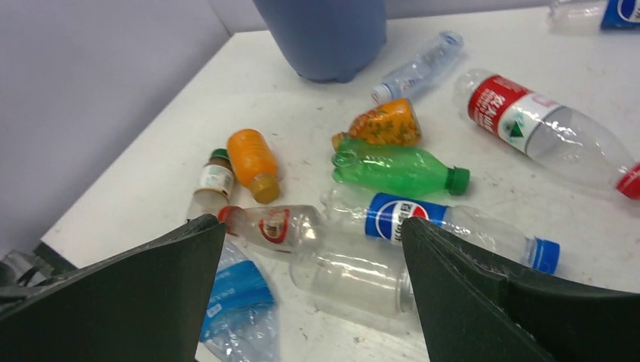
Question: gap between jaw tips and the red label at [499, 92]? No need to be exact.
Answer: approx 13 inches

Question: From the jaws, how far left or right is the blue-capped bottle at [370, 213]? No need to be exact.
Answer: 2 inches to the right, approximately.

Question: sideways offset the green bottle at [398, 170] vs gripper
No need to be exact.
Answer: Best guess: 4 inches to the right.

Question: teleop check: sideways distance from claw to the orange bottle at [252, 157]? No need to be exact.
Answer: Just about 4 inches to the left.

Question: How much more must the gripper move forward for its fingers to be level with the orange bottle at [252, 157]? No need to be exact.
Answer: The orange bottle at [252, 157] is 10 inches ahead.

